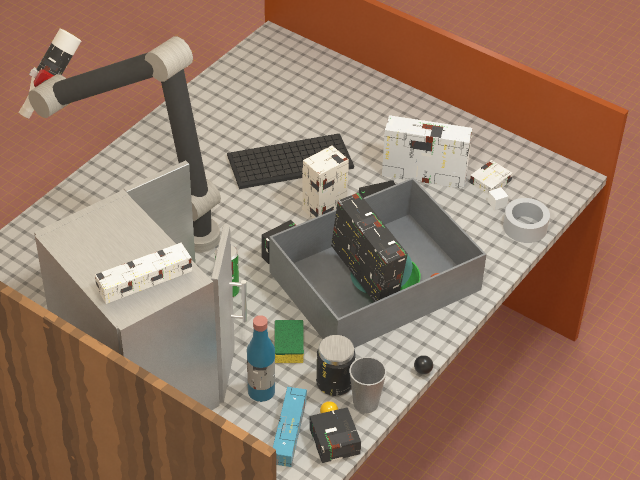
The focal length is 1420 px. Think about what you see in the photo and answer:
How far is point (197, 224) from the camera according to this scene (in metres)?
3.369

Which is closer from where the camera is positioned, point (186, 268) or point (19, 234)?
point (186, 268)

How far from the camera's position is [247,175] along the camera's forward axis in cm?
358.2

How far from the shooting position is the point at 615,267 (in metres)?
4.286

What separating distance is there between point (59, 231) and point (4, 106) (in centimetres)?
198.5

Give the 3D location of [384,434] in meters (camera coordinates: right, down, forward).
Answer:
(0.138, 0.417, 3.055)

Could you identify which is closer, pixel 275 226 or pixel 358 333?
pixel 358 333

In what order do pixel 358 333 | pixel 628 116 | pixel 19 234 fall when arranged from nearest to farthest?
pixel 358 333 < pixel 19 234 < pixel 628 116

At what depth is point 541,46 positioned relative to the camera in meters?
5.049

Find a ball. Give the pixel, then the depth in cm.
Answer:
(423,365), 312.8 cm

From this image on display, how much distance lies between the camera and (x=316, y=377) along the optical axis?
3116mm

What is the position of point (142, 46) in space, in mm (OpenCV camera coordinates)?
(-624, -680, 5008)

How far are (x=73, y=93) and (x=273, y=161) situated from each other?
0.628 metres

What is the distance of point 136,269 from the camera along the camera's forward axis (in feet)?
9.091

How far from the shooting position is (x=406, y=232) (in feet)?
11.379

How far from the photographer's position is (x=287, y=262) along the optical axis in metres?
3.244

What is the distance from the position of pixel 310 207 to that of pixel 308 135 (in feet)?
1.005

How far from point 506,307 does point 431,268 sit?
838 millimetres
